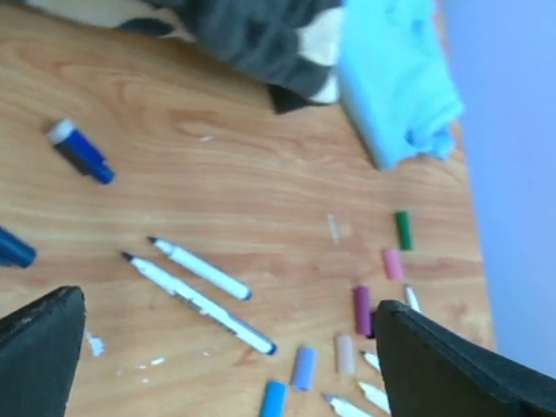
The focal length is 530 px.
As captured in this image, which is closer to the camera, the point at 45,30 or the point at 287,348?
the point at 45,30

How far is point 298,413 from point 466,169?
514mm

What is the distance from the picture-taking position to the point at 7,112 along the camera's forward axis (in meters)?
0.251

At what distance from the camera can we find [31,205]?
252 mm

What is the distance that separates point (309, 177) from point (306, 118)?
0.053 meters

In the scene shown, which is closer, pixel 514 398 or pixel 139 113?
pixel 514 398

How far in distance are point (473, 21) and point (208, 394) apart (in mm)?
746

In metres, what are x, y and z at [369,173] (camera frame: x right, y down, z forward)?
(0.089, -0.034, 0.539)

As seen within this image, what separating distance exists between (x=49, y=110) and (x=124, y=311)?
0.114m

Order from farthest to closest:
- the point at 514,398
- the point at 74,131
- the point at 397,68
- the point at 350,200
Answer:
the point at 397,68
the point at 350,200
the point at 74,131
the point at 514,398

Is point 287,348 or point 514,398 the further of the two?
point 287,348

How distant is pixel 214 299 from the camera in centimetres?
33.7

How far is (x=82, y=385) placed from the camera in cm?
25.3

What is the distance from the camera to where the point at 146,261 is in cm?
29.5

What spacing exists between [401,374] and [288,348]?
10.63 inches

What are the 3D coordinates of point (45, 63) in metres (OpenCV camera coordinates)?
(-0.123, -0.077, 0.274)

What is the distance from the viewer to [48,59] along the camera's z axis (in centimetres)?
27.5

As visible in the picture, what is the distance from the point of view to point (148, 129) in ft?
1.057

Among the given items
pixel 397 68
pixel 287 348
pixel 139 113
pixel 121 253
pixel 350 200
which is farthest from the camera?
pixel 397 68

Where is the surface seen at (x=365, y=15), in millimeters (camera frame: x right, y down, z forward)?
(83, -186, 533)

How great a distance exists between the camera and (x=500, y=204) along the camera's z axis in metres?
0.807

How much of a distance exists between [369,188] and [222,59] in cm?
27.4

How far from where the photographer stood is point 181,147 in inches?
13.42
